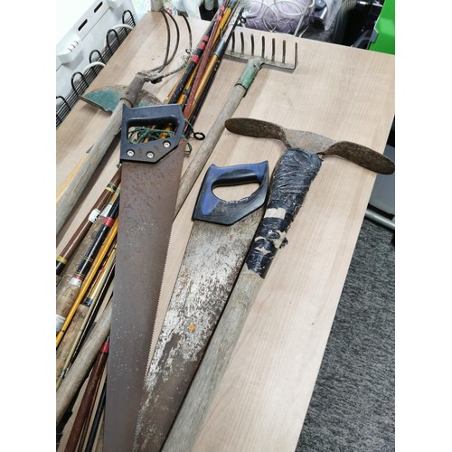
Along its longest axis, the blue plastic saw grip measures 14.0 cm.
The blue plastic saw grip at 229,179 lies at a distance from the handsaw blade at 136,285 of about 23.1 cm.
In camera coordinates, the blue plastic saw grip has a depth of 104.6 cm.
